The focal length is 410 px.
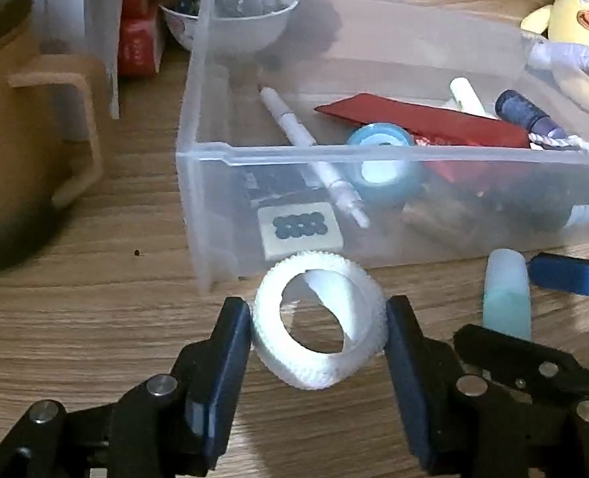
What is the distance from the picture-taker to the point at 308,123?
0.835 feet

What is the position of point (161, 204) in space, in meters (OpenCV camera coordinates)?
(-0.069, -0.017, 0.202)

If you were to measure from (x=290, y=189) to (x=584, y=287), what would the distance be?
0.504ft

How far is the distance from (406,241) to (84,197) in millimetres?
166

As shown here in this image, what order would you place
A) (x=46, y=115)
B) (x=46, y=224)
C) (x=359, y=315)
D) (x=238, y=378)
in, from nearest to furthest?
(x=238, y=378) → (x=359, y=315) → (x=46, y=115) → (x=46, y=224)

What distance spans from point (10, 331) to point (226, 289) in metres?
0.104

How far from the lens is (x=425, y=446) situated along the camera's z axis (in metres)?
0.070

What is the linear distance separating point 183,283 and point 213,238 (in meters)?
0.039

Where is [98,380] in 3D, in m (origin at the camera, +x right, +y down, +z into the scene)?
(-0.078, 0.057, 0.142)

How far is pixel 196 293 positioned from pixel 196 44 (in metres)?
0.107

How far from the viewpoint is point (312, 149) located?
0.404 ft

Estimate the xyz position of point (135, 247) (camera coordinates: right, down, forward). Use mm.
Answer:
(-75, 5, 184)

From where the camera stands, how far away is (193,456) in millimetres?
70

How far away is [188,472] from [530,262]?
0.631 feet

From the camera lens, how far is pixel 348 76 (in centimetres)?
27.2

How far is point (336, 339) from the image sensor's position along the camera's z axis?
0.548 feet

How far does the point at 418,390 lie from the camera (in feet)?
0.263

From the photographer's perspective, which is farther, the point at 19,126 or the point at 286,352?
the point at 19,126

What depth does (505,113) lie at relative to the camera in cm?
27.2

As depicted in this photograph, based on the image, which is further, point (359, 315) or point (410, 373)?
point (359, 315)

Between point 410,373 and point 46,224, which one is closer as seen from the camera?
point 410,373

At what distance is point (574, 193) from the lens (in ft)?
0.538

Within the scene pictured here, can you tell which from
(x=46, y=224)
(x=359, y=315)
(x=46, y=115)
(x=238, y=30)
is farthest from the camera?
(x=238, y=30)
